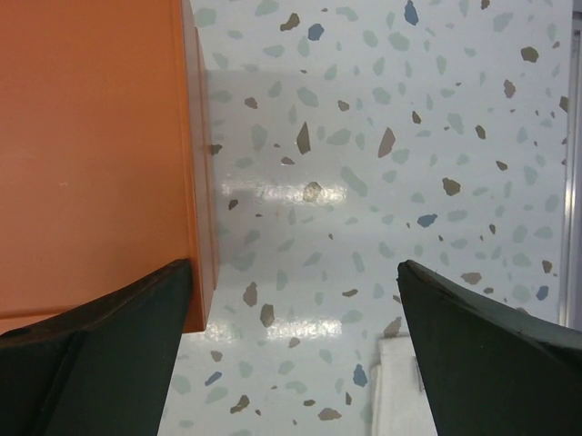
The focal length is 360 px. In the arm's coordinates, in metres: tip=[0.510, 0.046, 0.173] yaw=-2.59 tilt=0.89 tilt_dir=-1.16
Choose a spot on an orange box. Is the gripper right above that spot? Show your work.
Orange box: at (107, 195)
Going straight down, the gripper lands at: (263, 244)
Gap right in the image: about -0.077 m
Gap up in the image: about 0.029 m
Image right, in the arm's axes = (cos(yaw), sin(yaw)) = (cos(-2.59), sin(-2.59)) = (-0.852, -0.524)
Image up, in the arm's axes = (-sin(yaw), cos(yaw)) = (0.524, -0.852)
Move = gap right * image right + gap up * image up = -0.077 * (-0.852, -0.524) + 0.029 * (0.524, -0.852) = (0.081, 0.016) m
Goal = tip + move = (0.510, 0.046) + (0.081, 0.016) = (0.591, 0.062) m
Length of the move = sqrt(0.081^2 + 0.016^2) = 0.083 m
Lined up (within 0.02 m)? 0.083 >= 0.02, so no
